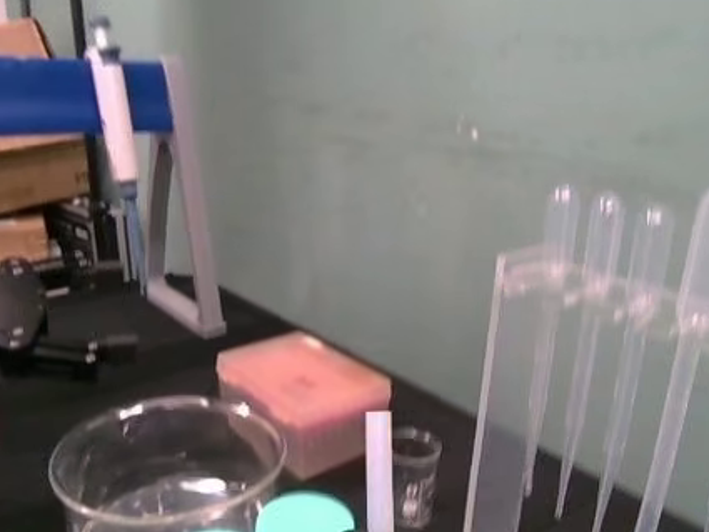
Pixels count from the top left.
**Question:** I'm wondering how far the surface at (416,210) is from the surface at (544,454). (Unit: cm) No need to be exact.
**Answer:** 49

**Question:** Compared with the surface at (44,486), is the surface at (172,339) farther from the camera?
**Answer:** Yes

**Question:** What's the camera depth reading for the surface at (257,150), in cm? No need to be exact.
**Answer:** 121

**Question:** i need the depth for the surface at (416,210)
(Unit: cm) No need to be exact.
**Answer:** 93

